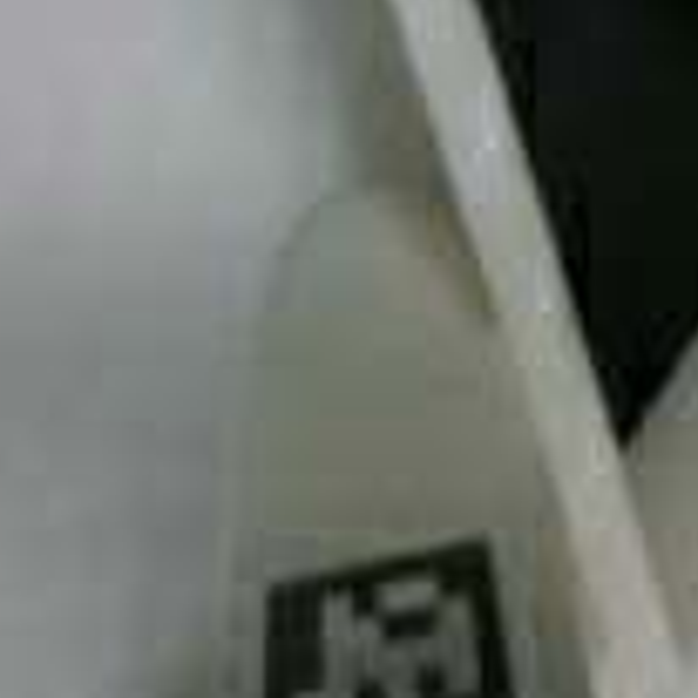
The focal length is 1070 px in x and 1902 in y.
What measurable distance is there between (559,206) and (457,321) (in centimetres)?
3.7

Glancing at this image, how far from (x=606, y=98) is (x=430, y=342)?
0.165 feet

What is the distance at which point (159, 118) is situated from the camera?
140 millimetres

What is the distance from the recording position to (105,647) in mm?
158

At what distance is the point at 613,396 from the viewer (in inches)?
5.85

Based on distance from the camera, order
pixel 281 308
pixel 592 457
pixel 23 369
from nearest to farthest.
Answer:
1. pixel 281 308
2. pixel 592 457
3. pixel 23 369

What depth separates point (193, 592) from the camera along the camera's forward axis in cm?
15.6

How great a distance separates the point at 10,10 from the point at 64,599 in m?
0.05

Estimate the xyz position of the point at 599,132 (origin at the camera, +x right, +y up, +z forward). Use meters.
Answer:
(0.033, 0.016, 0.140)

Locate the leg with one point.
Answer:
[403, 572]

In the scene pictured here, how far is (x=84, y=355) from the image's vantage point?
0.15 m

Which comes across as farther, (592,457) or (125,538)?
(125,538)

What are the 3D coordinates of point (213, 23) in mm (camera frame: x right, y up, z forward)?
(-17, 24, 137)

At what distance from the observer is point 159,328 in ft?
0.48

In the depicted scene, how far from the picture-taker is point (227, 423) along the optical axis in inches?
5.91

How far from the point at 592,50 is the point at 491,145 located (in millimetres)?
22

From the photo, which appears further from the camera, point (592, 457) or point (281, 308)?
point (592, 457)

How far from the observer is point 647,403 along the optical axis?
0.15 m
